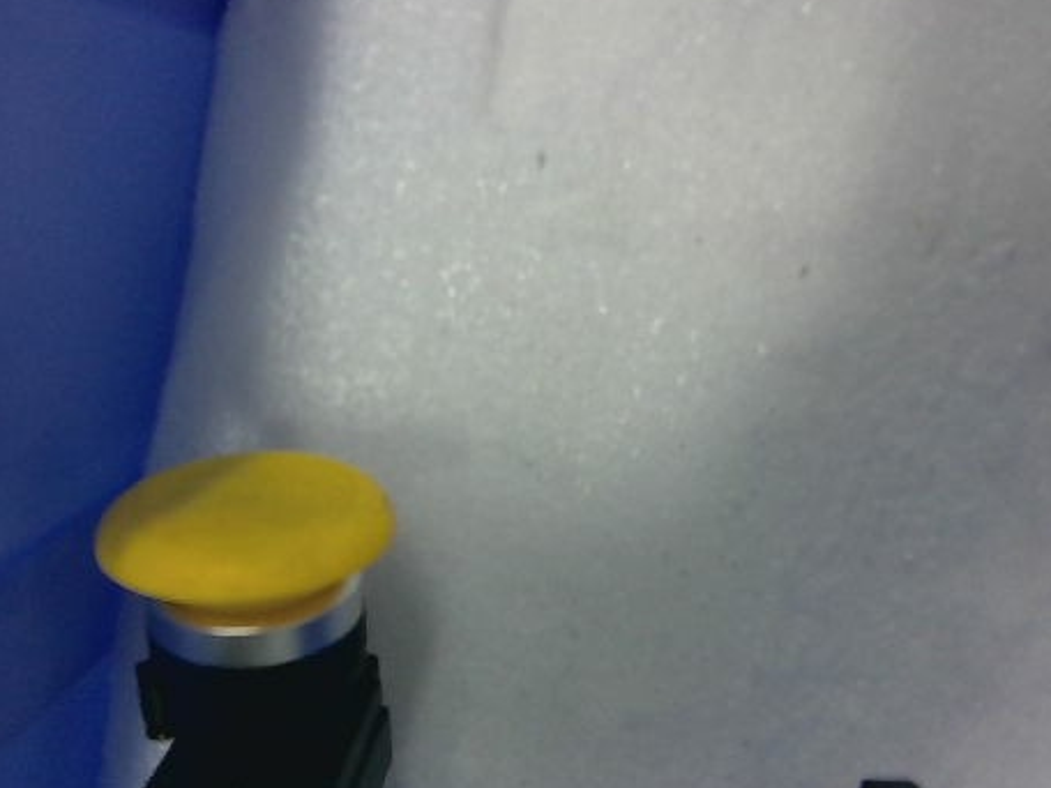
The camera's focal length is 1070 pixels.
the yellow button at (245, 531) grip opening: 0.038 m.
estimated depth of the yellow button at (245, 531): 0.137 m.
